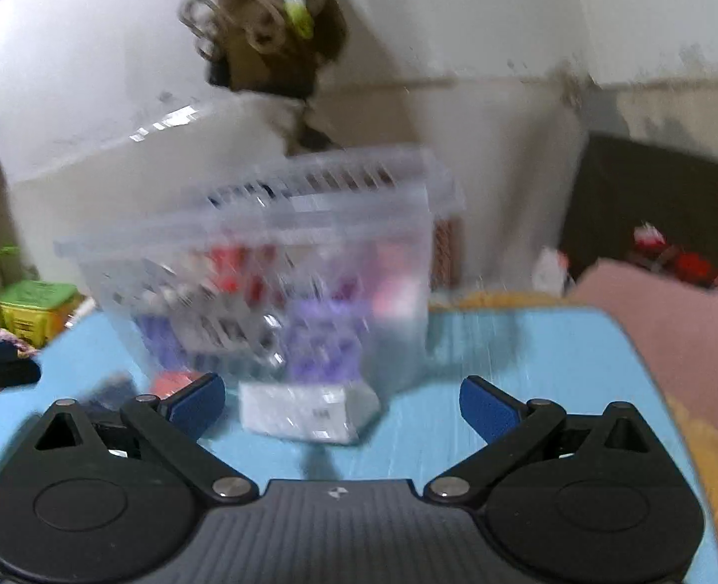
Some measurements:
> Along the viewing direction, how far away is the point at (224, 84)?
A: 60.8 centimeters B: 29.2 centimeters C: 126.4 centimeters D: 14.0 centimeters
A: 60.8 centimeters
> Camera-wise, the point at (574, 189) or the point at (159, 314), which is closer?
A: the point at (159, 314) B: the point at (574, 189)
A: the point at (159, 314)
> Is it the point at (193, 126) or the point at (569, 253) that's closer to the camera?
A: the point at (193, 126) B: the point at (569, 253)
A: the point at (193, 126)
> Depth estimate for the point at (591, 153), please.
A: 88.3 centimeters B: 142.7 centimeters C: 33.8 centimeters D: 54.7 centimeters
A: 88.3 centimeters
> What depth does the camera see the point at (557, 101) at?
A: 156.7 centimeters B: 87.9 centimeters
B: 87.9 centimeters
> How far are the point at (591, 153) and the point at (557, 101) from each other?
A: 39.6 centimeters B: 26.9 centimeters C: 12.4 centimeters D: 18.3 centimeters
D: 18.3 centimeters
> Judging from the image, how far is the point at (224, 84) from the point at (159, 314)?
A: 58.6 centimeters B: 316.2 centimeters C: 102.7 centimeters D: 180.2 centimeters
A: 58.6 centimeters
